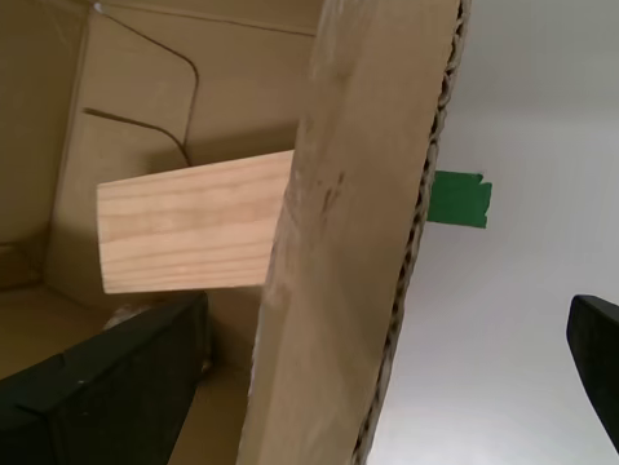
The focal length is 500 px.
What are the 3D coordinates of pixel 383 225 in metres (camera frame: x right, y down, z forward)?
(0.014, -0.001, 0.094)

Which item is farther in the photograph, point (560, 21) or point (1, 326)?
point (1, 326)

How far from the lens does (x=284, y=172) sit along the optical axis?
0.231m

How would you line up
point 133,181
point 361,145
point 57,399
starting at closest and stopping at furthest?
1. point 57,399
2. point 361,145
3. point 133,181

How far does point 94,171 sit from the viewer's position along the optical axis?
332 millimetres

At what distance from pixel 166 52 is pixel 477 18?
18.2 cm

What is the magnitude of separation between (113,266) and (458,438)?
0.201 m

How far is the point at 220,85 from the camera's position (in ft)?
0.959

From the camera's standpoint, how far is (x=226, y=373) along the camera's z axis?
11.40 inches

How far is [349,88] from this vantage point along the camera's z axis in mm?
120

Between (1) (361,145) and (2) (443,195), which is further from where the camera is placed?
(2) (443,195)

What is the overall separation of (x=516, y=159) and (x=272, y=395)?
0.164 m

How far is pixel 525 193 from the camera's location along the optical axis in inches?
9.17

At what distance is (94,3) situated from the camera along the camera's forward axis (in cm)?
32.8

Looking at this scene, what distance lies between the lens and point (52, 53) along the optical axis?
320 mm

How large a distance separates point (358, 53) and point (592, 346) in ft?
0.267

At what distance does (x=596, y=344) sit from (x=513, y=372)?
16.0 centimetres

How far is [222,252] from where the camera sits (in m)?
0.244

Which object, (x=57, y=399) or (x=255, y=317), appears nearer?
(x=57, y=399)

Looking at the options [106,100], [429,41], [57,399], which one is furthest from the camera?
[106,100]

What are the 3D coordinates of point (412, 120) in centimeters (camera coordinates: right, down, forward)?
(1.9, -2.0, 8.9)

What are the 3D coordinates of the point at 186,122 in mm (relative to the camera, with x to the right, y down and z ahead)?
(-72, -66, 301)

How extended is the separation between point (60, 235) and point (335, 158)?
0.936 feet
